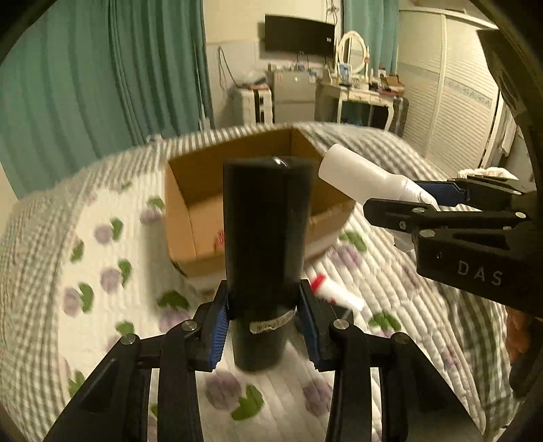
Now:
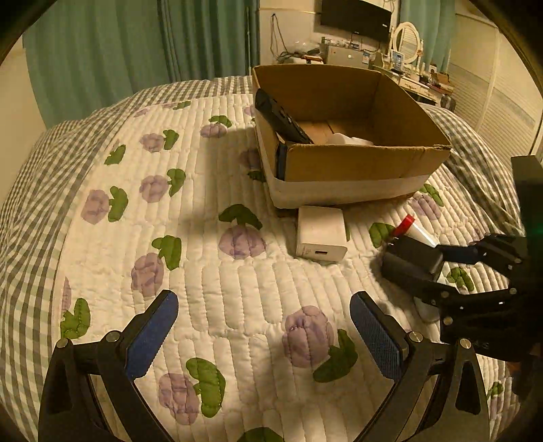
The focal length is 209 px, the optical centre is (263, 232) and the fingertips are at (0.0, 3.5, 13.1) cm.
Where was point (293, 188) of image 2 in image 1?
[200, 282]
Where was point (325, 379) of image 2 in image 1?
[239, 418]
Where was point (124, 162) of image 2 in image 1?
[85, 258]
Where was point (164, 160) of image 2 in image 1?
[114, 252]
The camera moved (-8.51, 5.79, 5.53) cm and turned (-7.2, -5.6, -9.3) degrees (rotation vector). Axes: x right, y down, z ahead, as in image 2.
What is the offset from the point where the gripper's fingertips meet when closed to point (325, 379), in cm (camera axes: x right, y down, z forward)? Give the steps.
Same point in image 1: (239, 418)
Lens distortion: too large to triangulate
Depth by eye: about 12.5 cm
Right of the camera: about 4.7 cm
Down from the camera: about 11.2 cm
From the fingertips = (right, down, depth) - fingertips = (4.7, 11.2, 12.5) - (0.0, 3.5, 13.1) = (4.7, 7.7, -0.6) cm
Would closing now pinch that exact spot? no
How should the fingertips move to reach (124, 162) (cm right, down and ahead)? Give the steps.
Same point in image 1: (85, 258)
Lens distortion: too large to triangulate
Depth by eye: about 22.8 cm
Right of the camera: about -18.9 cm
Down from the camera: about -9.5 cm
From the fingertips = (right, down, depth) - fingertips = (-18.9, -9.5, 22.8) - (0.0, 3.5, 13.1) = (-18.9, -13.0, 9.7) cm
Would closing now pinch that exact spot? no
